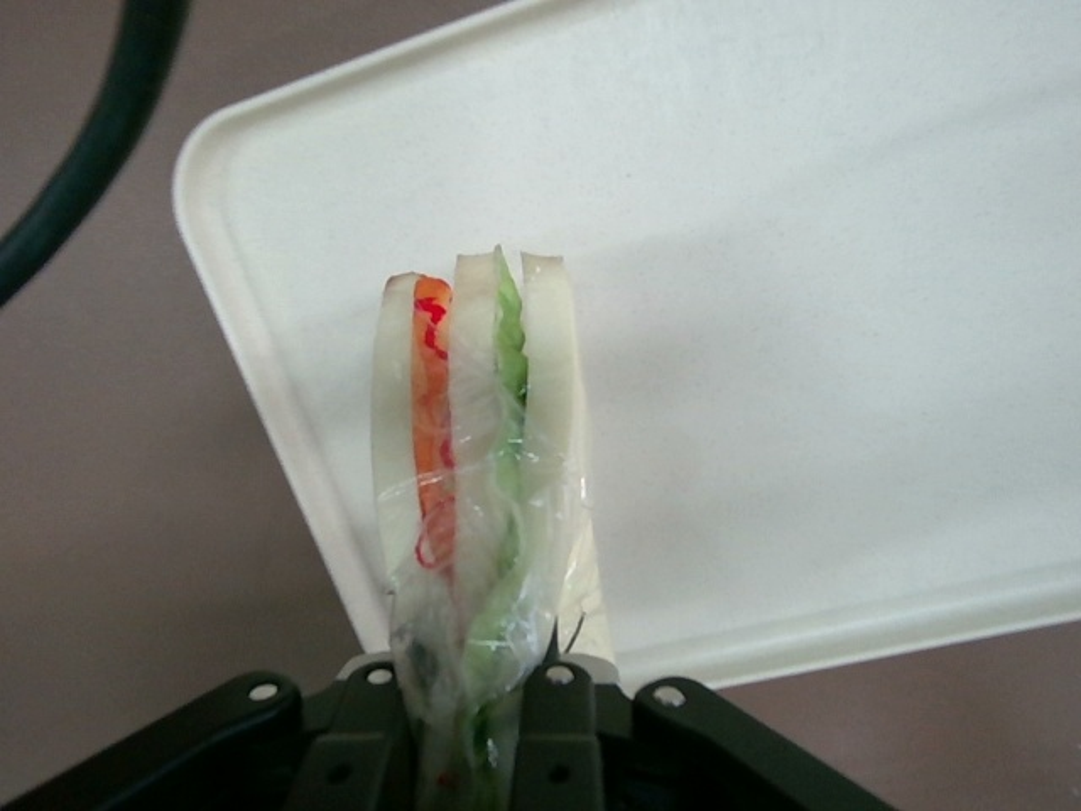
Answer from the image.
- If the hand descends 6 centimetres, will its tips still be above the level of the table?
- yes
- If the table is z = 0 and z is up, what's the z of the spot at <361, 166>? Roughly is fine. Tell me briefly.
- Its height is 0 centimetres.
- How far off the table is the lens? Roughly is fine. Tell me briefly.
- It's 24 centimetres up.
